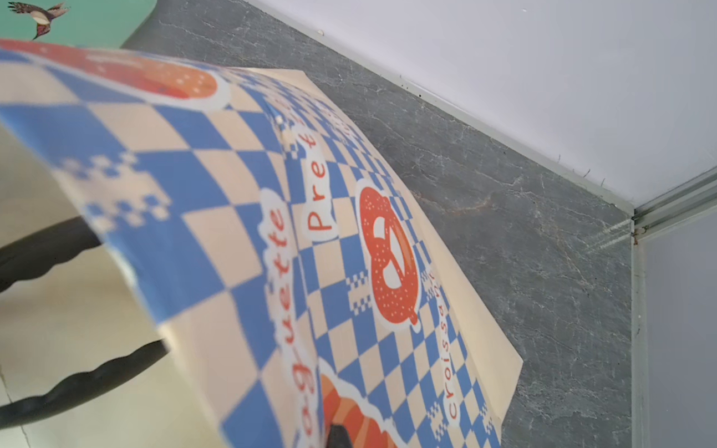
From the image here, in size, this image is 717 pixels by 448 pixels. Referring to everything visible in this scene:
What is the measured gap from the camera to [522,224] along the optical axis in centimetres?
51.5

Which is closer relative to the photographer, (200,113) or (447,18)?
(200,113)

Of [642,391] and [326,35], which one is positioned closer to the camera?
[642,391]

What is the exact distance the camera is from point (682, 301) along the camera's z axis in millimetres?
528

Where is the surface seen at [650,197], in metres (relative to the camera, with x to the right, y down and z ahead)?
(0.437, -0.037, 0.616)

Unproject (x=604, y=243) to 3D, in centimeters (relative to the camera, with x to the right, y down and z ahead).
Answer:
(33.3, 2.6, 55.0)

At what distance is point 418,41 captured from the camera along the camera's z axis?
537mm

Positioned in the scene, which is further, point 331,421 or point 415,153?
point 415,153

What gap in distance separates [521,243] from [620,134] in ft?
0.69

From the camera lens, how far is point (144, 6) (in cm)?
46.3

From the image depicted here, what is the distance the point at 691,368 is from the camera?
48.0 centimetres

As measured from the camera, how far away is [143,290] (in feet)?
0.17

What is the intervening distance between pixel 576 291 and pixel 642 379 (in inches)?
4.58

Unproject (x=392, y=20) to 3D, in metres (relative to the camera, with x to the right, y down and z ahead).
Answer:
(0.043, -0.260, 0.526)

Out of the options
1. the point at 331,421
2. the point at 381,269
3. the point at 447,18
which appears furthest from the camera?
the point at 447,18

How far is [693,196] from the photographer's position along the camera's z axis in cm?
56.1

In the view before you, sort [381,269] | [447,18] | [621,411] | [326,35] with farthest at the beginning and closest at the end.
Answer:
1. [326,35]
2. [447,18]
3. [621,411]
4. [381,269]

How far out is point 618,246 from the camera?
0.56 m

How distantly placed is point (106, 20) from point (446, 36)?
43.5 centimetres

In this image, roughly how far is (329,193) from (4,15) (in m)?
0.52

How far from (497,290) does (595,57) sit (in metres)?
0.29

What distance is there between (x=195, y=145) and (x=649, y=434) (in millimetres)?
582

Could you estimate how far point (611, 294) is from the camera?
0.52m
